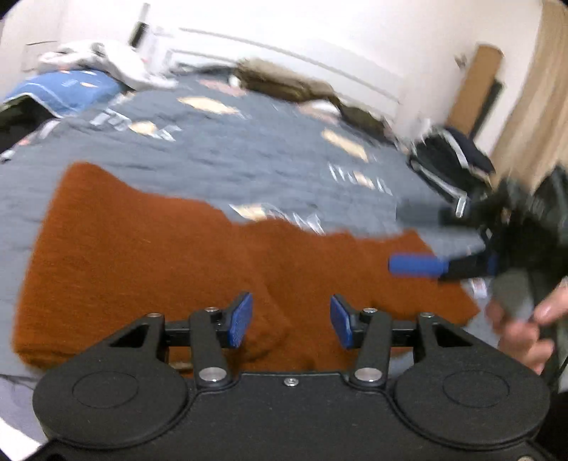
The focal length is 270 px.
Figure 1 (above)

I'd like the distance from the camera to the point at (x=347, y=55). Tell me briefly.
59.8 inches.
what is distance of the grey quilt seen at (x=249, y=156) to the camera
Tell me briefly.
19.7 inches from the camera.
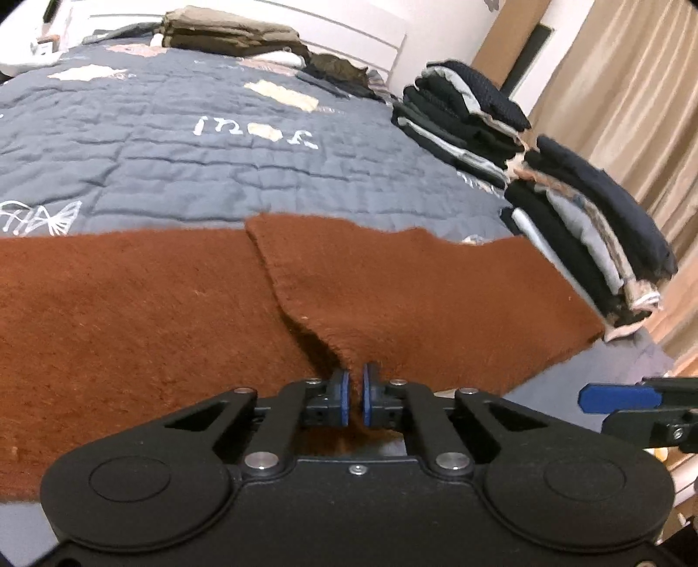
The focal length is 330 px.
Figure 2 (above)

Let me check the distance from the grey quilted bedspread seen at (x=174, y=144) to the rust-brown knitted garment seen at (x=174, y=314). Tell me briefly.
They're about 10.5 inches apart.
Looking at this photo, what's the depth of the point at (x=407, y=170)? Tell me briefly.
21.8 inches.
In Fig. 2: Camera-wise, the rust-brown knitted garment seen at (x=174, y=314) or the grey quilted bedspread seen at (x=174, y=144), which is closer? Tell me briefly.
That would be the rust-brown knitted garment.
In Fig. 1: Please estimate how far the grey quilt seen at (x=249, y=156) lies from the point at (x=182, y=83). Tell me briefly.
Around 33.0 inches.
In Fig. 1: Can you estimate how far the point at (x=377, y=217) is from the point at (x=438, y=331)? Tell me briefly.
About 16.8 inches, straight-line.
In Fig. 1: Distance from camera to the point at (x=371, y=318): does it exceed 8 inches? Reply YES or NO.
NO
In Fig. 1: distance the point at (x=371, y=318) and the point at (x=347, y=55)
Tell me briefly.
Around 76.5 inches.
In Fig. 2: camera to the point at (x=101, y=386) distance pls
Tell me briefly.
The point at (x=101, y=386) sits about 4.3 inches away.
